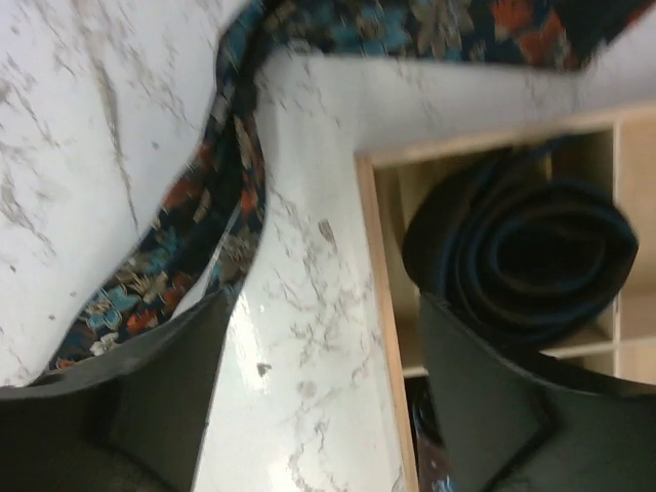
[request] What's the camera depth reading for the point at (223, 402)? Tell me briefly.
[reply] 10.5 inches or so.
[request] What is the depth value of the point at (612, 456)? Tell me briefly.
[reply] Roughly 2.1 inches from the viewpoint.
[request] The point at (424, 331) and the point at (220, 48): which of them is farther from the lens? Answer in a sentence.
[reply] The point at (220, 48) is further.
[request] From the camera, how far is the point at (104, 49)? Answer in a sentence.
[reply] It's roughly 8.5 inches from the lens.
[request] Is the point at (531, 352) or is the point at (374, 406) the farther one from the camera? Answer in a sentence.
[reply] The more distant is the point at (374, 406).
